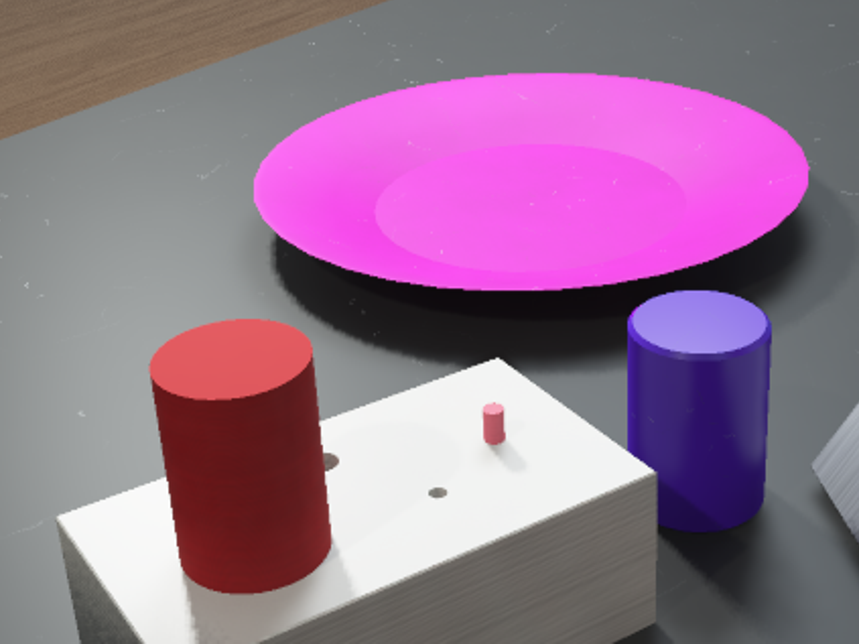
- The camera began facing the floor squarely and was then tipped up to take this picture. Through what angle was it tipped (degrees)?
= 62
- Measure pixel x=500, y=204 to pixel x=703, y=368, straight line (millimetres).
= 232
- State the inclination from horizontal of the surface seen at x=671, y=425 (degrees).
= 90
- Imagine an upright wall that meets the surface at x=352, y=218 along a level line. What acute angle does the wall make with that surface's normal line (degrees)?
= 20
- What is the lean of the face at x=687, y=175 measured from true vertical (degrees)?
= 71
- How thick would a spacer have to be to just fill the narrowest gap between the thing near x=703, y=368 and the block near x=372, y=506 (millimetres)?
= 25
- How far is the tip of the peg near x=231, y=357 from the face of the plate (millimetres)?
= 50
